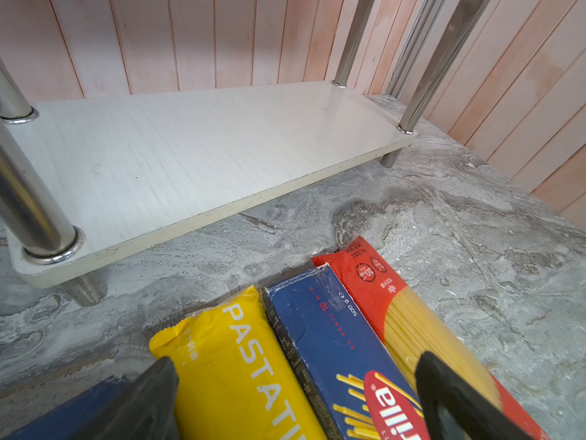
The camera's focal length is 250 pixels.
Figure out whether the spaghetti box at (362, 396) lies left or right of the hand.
right
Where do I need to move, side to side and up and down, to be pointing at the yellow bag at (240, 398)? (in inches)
1.4 left and 3.1 down
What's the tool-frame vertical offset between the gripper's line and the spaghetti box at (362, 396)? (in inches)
3.4 down
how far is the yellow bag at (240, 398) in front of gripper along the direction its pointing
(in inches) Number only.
1.4
